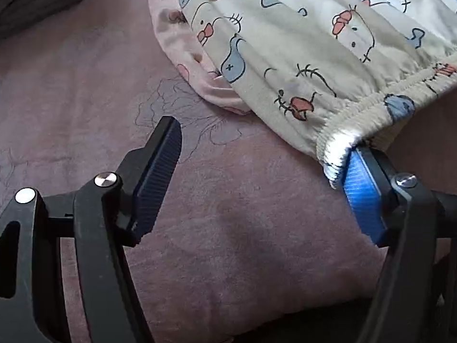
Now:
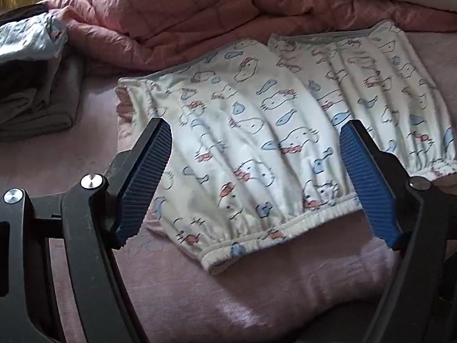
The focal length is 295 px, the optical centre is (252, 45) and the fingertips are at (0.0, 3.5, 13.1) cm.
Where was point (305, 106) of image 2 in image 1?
out of view
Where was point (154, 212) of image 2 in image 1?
[219, 74]
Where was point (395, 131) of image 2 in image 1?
out of view
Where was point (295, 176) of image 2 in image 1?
out of view
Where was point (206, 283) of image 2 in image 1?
[333, 194]
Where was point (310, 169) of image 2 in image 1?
out of view
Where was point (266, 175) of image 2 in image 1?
[393, 2]
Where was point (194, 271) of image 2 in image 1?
[306, 175]
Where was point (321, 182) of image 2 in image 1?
out of view
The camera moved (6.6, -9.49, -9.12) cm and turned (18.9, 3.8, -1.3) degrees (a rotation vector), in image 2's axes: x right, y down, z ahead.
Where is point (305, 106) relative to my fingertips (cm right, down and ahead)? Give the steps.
In image 1: out of view, so can't triangulate
Depth by eye ≈ 37.5 cm
Right of the camera ≈ 6.9 cm
Down from the camera ≈ 7.9 cm
From the fingertips = (right, down, depth) - fingertips = (6.9, 7.9, 37.5) - (0.0, 3.5, 13.1) = (6.9, 4.4, 24.4) cm
Would closing now pinch that exact spot? no
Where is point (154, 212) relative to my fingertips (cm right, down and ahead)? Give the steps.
In image 1: (219, 74)
Lens distortion: too large to triangulate
Depth by eye ≈ 24.5 cm
Right of the camera ≈ -9.7 cm
Down from the camera ≈ 16.4 cm
From the fingertips = (right, down, depth) - fingertips = (-9.7, 16.4, 24.5) - (0.0, 3.5, 13.1) = (-9.7, 12.9, 11.4) cm
Would closing now pinch that exact spot? no
